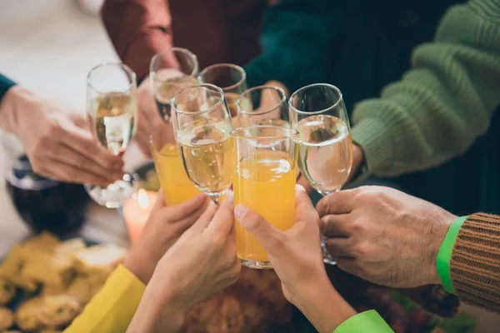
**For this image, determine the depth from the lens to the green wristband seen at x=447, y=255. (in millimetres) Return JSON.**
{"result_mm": 773}

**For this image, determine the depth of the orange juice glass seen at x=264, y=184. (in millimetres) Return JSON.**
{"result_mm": 751}

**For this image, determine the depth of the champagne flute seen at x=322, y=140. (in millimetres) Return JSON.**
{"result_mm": 807}

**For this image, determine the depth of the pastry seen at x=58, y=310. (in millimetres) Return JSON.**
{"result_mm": 903}

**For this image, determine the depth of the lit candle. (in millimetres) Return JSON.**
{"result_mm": 966}

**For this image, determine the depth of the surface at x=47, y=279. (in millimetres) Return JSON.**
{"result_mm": 951}

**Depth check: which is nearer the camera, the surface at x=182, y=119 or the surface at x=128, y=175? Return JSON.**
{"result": "surface at x=182, y=119"}

